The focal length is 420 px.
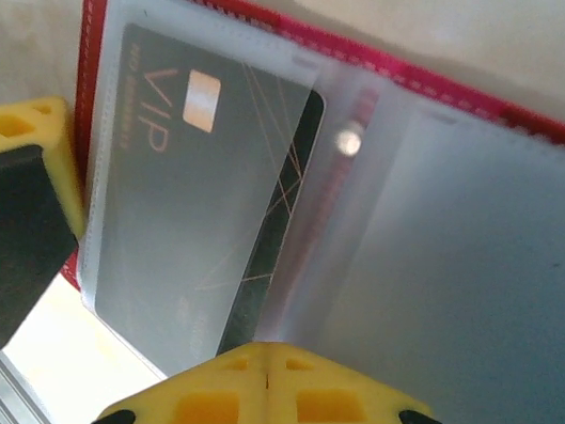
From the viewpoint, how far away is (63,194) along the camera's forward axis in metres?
0.105

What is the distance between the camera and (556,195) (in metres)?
0.067

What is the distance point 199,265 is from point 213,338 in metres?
0.020

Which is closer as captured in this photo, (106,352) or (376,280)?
(376,280)

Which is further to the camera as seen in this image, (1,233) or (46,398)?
(46,398)

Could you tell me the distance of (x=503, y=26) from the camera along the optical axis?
65mm

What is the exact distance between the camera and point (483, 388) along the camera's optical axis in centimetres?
8.0

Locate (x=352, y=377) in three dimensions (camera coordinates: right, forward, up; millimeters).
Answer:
(12, 74, -29)

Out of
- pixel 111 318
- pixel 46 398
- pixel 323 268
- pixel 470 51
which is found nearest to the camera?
pixel 470 51

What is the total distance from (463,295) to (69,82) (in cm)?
12.0

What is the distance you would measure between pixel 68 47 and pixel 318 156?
0.287 ft

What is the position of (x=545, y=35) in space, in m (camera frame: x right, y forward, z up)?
(0.039, 0.063, 0.026)

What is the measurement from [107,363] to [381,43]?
0.459 ft

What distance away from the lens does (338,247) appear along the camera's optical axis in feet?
0.286

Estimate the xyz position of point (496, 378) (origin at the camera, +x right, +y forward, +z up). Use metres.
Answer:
(0.039, 0.078, -0.030)

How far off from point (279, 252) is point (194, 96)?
0.040m

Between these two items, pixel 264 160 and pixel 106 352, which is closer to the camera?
pixel 264 160

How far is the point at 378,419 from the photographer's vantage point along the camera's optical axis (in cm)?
6.2

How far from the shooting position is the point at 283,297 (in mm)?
96

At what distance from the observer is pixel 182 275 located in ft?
0.358

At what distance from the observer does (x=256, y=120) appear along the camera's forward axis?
0.285 ft

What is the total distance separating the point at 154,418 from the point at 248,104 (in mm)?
60

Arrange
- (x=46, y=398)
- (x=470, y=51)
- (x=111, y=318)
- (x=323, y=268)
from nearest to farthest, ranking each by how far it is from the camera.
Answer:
(x=470, y=51)
(x=323, y=268)
(x=111, y=318)
(x=46, y=398)
